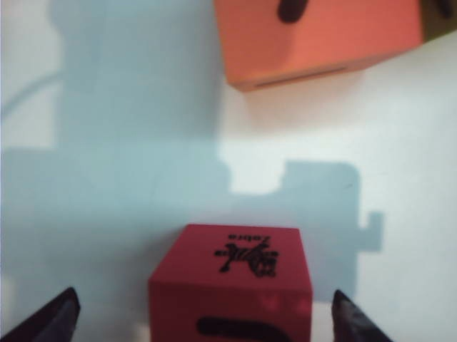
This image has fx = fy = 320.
Prompt: Need the left-right offset of the orange block at 338,35 wrt the fingertips. [centimetres]
Response: right by 3.5 cm

Prompt: Give the up/down error between the gripper's forward axis and the orange block at 338,35, measured in the wrist camera view. [centimetres]
Response: up by 6.9 cm

Prompt: What is the distance between the camera and the orange block at 338,35 (centimetres)?
Response: 8.2 cm

